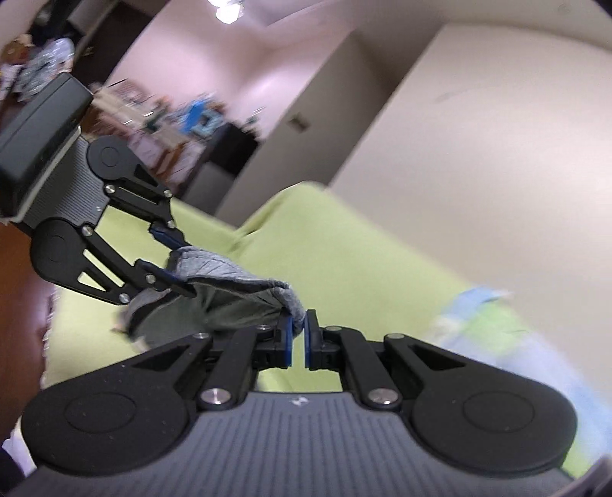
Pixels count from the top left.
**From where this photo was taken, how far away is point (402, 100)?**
Looks like 1.43 m.

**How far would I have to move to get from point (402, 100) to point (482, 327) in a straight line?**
It's about 1.40 m.

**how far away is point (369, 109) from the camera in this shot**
Point (369, 109) sits about 2.60 m away.

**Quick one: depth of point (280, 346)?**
Close to 0.09 m.

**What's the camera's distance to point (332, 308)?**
Close to 0.74 m.

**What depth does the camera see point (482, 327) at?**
0.50 m, roughly.

